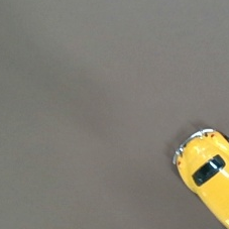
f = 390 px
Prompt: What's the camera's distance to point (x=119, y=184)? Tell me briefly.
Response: About 12 inches.

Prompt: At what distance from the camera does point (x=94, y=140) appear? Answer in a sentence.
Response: The depth is 12 inches.

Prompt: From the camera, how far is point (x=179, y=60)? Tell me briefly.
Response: 11 inches, roughly.

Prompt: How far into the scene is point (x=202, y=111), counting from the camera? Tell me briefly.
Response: 11 inches, roughly.

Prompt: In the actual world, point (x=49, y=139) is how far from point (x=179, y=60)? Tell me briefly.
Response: About 5 inches, straight-line.

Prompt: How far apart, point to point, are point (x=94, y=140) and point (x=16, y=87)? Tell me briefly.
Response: Roughly 3 inches in a straight line.

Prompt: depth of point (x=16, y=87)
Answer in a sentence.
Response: The camera is 13 inches from point (x=16, y=87).

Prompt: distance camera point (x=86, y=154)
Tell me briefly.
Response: Looks like 12 inches.

